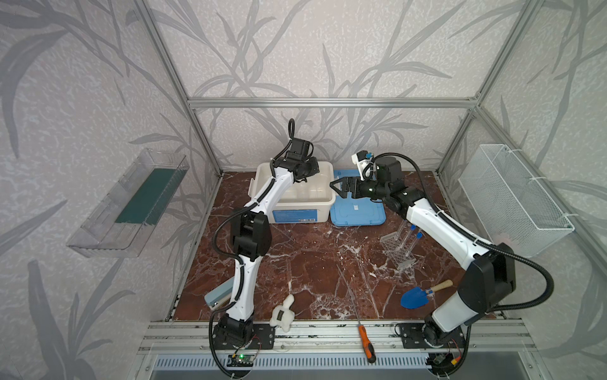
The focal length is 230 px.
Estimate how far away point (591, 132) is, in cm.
58.8
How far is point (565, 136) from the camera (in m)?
0.65
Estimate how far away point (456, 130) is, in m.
1.10
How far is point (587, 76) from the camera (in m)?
0.60
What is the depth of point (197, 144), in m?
1.09
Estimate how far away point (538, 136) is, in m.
0.73
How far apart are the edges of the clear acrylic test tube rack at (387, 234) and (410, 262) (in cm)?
13.2
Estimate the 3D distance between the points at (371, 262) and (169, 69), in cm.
104.2
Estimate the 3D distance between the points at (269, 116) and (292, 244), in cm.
56.8
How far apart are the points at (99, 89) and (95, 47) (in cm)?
10.5
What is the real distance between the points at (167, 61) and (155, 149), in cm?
31.4
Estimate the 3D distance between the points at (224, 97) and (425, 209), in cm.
87.9
